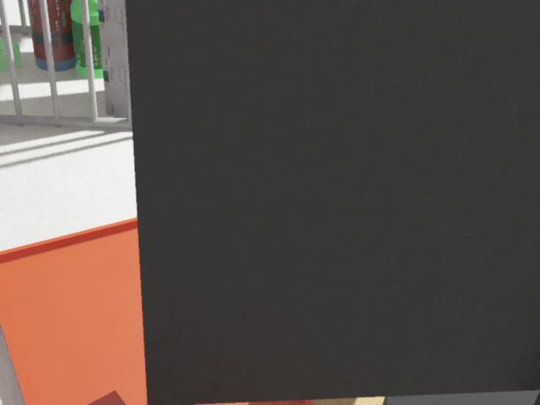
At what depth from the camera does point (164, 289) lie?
443mm

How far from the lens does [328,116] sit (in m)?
0.380

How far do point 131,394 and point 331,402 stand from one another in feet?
0.557

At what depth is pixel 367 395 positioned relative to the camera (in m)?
0.524

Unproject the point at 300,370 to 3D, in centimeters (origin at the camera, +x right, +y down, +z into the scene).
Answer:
(2.0, 11.1, 50.1)

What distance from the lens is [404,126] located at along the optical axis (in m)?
0.388

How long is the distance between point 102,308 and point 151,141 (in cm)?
37.3

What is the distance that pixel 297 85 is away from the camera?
36.7cm

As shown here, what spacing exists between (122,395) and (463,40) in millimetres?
424

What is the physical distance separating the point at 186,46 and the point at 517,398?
46.3cm

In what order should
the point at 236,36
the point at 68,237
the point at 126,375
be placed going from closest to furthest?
1. the point at 236,36
2. the point at 126,375
3. the point at 68,237

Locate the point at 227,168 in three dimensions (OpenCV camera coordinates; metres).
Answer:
(-0.022, -0.018, 0.393)

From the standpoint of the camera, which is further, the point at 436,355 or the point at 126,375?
the point at 126,375

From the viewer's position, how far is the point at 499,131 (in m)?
0.396

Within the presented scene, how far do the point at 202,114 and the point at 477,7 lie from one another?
139mm

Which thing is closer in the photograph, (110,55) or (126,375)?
(126,375)

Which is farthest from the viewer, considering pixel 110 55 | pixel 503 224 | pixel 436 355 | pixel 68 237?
pixel 110 55

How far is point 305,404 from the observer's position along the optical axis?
2.069ft

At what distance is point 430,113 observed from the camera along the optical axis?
15.16 inches

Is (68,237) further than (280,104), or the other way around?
(68,237)

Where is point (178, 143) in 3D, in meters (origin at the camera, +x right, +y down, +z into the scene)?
(-0.046, -0.030, 0.381)

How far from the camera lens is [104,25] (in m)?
0.909
